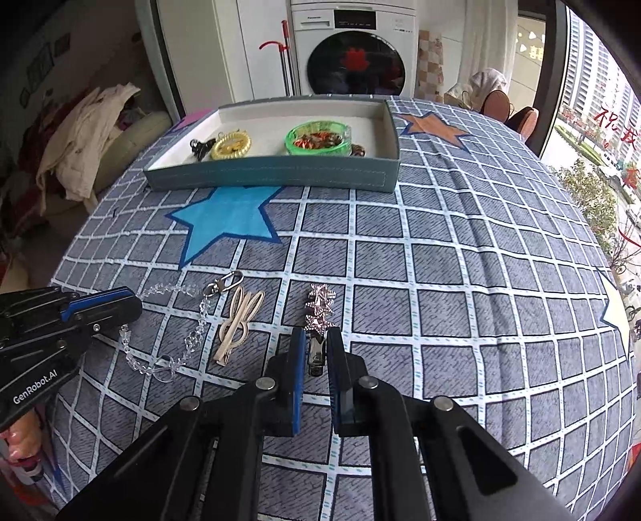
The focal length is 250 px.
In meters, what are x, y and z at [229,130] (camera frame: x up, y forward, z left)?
(0.235, 0.338, 0.137)

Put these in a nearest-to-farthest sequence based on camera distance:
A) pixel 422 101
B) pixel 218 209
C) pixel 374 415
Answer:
1. pixel 374 415
2. pixel 218 209
3. pixel 422 101

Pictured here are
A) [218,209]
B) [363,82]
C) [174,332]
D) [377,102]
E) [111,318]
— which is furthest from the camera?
[363,82]

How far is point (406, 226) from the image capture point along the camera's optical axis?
0.615ft

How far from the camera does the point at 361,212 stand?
19.9 centimetres

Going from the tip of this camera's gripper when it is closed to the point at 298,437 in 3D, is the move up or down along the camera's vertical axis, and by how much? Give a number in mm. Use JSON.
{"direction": "down", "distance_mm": 51}

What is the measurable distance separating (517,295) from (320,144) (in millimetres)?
245

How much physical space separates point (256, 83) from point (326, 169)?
4.176 ft

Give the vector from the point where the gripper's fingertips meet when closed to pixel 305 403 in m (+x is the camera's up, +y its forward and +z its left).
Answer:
(-0.035, -0.008, 0.006)

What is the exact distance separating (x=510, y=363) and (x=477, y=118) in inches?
19.96

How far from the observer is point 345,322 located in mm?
147

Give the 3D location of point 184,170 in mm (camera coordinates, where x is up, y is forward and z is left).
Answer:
(112, 224, 139)

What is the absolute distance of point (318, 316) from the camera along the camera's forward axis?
0.480ft

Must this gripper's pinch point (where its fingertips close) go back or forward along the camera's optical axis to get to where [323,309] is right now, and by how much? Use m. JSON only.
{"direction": "forward", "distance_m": 0.021}

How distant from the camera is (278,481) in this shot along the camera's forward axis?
0.314ft

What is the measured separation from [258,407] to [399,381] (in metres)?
0.089

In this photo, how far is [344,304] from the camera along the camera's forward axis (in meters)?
0.155

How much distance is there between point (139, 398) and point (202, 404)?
11.4cm

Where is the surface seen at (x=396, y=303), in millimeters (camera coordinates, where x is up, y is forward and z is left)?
(-19, 152, -53)

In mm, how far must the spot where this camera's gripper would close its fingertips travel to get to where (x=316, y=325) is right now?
13

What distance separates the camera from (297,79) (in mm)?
974

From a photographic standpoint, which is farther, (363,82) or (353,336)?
(363,82)

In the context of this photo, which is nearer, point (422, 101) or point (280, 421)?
point (280, 421)

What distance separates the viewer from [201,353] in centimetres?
14.1

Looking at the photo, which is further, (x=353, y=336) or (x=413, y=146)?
(x=413, y=146)

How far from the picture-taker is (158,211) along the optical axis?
232mm

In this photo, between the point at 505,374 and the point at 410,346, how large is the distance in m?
0.074
